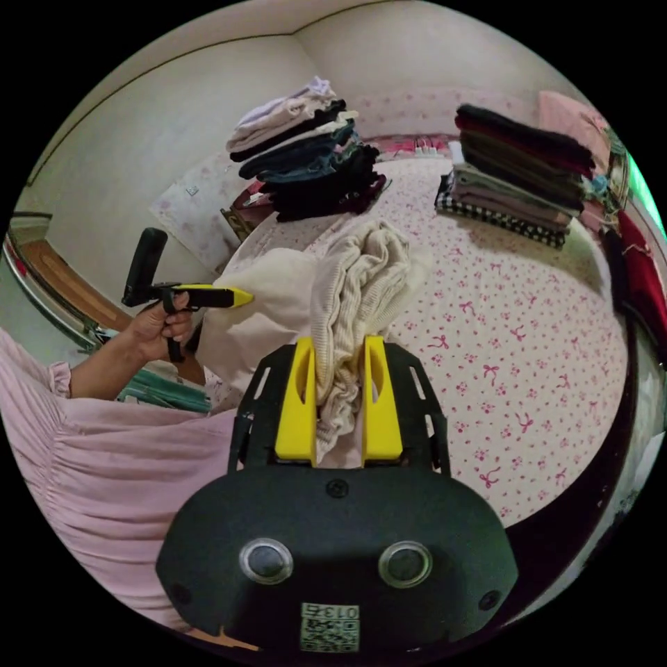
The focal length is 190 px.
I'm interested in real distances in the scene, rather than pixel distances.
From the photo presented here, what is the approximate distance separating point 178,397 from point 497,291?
3.899 feet

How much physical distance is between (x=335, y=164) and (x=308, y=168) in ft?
0.290

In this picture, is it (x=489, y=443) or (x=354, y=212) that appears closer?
(x=489, y=443)

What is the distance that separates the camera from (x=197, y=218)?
4.619 ft

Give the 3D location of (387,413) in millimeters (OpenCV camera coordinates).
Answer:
(21, 29, 72)

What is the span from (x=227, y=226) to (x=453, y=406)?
7.625 ft

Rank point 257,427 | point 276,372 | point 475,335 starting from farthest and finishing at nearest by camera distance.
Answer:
point 475,335
point 276,372
point 257,427

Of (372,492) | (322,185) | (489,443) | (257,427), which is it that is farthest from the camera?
(322,185)

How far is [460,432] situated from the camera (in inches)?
8.63

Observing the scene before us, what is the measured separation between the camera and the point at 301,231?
0.607 m

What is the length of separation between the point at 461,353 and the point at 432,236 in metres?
0.302

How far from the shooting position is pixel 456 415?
0.764 feet

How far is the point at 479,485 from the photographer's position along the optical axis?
0.174 metres

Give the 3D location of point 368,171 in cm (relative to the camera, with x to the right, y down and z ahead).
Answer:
(11.5, -57.0, 51.4)

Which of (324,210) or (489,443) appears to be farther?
(324,210)

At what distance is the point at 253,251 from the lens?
67.0 centimetres

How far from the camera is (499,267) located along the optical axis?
302 millimetres

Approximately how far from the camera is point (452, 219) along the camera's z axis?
1.331ft

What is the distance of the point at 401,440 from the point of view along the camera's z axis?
0.062 meters

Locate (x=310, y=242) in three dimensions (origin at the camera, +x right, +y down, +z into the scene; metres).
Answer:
(-0.072, -0.291, 0.547)

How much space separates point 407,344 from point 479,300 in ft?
0.536

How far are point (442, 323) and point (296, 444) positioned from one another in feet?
1.034

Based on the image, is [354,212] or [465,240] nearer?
[465,240]
